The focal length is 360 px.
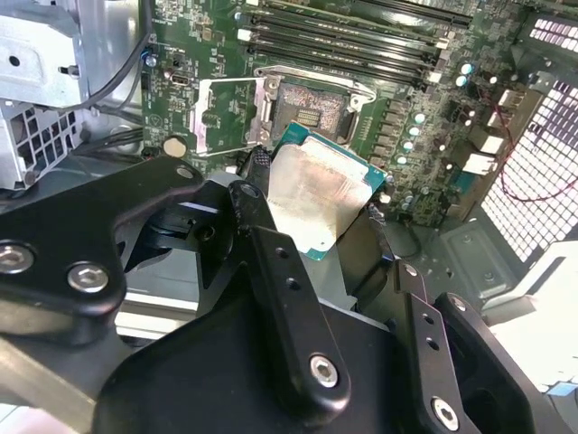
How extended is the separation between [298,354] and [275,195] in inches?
3.43

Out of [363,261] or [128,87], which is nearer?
[363,261]

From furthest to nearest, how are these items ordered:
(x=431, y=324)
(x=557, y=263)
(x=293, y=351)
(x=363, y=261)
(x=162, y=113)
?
(x=162, y=113), (x=557, y=263), (x=363, y=261), (x=431, y=324), (x=293, y=351)

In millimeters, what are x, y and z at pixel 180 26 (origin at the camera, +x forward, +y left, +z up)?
(272, 82, 144)

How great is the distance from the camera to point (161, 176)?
97mm

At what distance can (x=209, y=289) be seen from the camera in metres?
0.103

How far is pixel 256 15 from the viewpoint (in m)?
0.259

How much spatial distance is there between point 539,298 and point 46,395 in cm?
28.4

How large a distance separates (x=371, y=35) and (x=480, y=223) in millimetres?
182

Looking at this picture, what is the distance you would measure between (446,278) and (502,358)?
0.219m

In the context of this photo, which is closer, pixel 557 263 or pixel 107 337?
pixel 107 337

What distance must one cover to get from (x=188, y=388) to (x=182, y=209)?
5.5 centimetres

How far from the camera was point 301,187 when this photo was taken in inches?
5.54

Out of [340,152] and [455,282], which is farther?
[455,282]

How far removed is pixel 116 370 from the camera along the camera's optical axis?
5.8cm

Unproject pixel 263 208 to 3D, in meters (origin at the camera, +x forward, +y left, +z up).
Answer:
(0.106, 0.007, 0.002)

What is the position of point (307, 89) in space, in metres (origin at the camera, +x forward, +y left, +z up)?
(0.295, -0.017, 0.103)

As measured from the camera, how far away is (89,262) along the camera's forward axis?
64 millimetres

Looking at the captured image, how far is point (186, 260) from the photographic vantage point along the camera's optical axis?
26.8cm

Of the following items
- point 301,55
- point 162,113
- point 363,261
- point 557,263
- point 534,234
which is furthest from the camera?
point 162,113

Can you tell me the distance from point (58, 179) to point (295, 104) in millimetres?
227

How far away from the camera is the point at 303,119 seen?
31.1 cm

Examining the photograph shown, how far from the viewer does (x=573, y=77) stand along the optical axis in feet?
0.778
